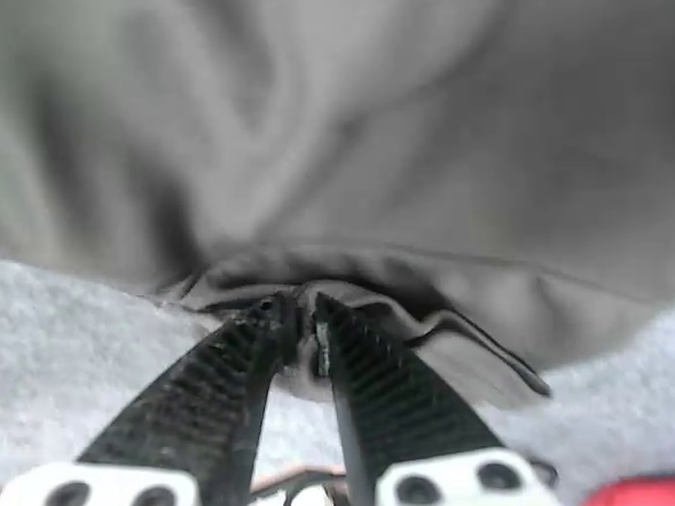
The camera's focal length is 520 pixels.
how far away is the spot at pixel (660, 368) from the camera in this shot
Roughly 18.2 centimeters.
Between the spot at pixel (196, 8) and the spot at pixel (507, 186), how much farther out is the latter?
Roughly 2.8 centimeters.
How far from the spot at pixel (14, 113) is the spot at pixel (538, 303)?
Roughly 13.7 centimeters.
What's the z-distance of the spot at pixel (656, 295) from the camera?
Roughly 14.3 centimeters.
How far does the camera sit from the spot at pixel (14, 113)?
Roughly 10.7 centimeters.
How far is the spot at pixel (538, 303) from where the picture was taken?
Roughly 14.8 centimeters.
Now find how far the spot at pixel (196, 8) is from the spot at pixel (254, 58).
Roughly 1.4 centimeters.
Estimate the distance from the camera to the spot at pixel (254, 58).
Roughly 10.4 centimeters.
